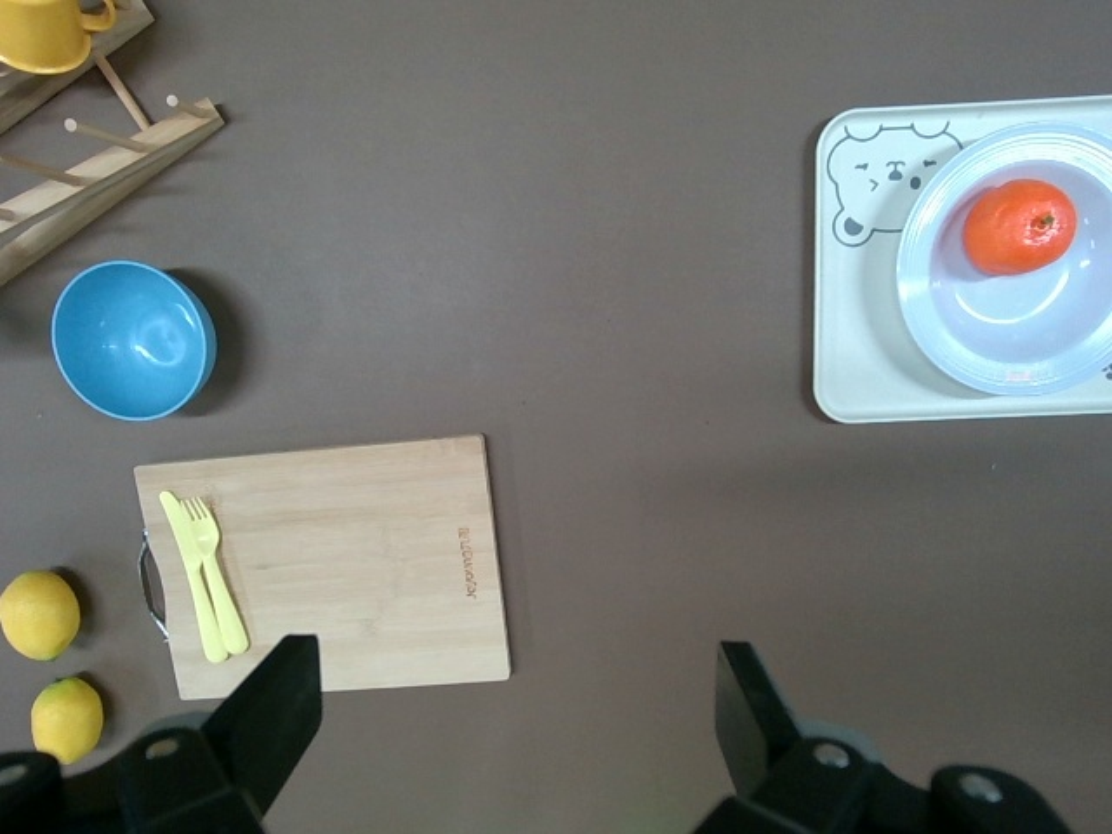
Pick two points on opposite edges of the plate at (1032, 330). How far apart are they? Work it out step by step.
Actual size ~ 22.4 cm
Opposite edges: (1004, 129), (1004, 393)
Apparent size = 393 - 129 = 264 px
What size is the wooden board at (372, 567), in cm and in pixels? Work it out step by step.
Actual size ~ 32.3 cm
Opposite edges: (164, 587), (496, 556)
Apparent size = sqrt((496 - 164)**2 + (587 - 556)**2) = 333 px
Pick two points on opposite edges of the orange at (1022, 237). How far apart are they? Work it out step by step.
Actual size ~ 7.4 cm
Opposite edges: (1005, 185), (1033, 270)
Apparent size = sqrt((1033 - 1005)**2 + (270 - 185)**2) = 89 px
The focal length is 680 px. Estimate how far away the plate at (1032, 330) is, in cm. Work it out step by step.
Distance = focal length * actual size / apparent size = 680 * 22.4 / 264 = 57.7 cm
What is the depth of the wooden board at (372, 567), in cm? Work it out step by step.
Distance = focal length * actual size / apparent size = 680 * 32.3 / 333 = 66.0 cm
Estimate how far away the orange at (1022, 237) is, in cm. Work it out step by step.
Distance = focal length * actual size / apparent size = 680 * 7.4 / 89 = 56.5 cm
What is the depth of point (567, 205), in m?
0.589
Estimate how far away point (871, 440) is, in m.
0.611
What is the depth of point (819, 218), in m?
0.583
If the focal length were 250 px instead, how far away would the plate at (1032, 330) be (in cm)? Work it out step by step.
Distance = focal length * actual size / apparent size = 250 * 22.4 / 264 = 21.2 cm
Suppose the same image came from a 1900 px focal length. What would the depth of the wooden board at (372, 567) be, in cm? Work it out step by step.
Distance = focal length * actual size / apparent size = 1900 * 32.3 / 333 = 184.3 cm
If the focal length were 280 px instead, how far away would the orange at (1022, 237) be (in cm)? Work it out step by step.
Distance = focal length * actual size / apparent size = 280 * 7.4 / 89 = 23.3 cm
